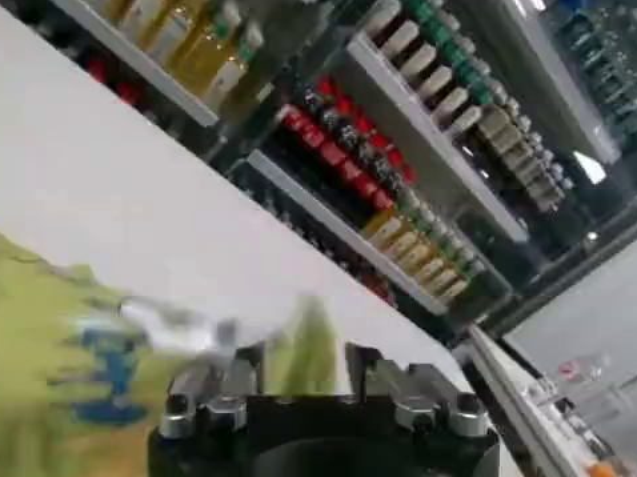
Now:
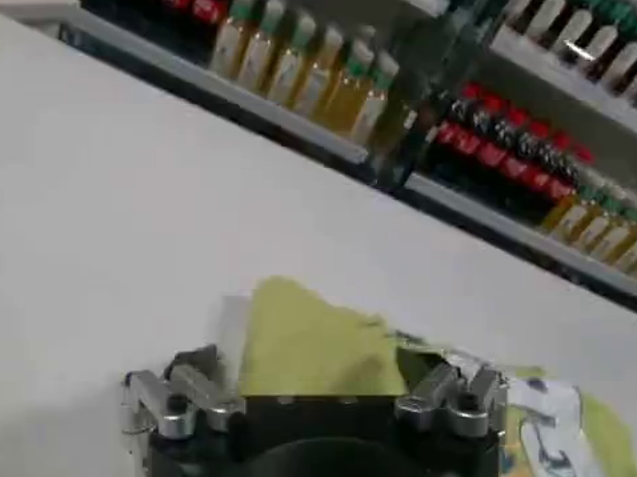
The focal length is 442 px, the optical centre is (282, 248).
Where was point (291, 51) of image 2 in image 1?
out of view
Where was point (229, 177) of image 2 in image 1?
out of view
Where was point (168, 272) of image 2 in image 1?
out of view
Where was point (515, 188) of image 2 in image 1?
[347, 190]
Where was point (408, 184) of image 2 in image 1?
[251, 161]
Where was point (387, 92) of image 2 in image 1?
[247, 63]
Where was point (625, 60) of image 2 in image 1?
[453, 101]
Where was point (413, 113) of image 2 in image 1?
[268, 86]
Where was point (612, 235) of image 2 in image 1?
[416, 250]
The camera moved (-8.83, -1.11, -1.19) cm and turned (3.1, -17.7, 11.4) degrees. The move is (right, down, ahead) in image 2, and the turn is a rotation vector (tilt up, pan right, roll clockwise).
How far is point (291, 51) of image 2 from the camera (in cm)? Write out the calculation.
Same point in image 1: out of view, so can't triangulate
Depth by eye: about 98.3 cm
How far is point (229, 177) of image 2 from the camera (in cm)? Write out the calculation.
Same point in image 1: out of view, so can't triangulate
Depth by eye: about 41.1 cm
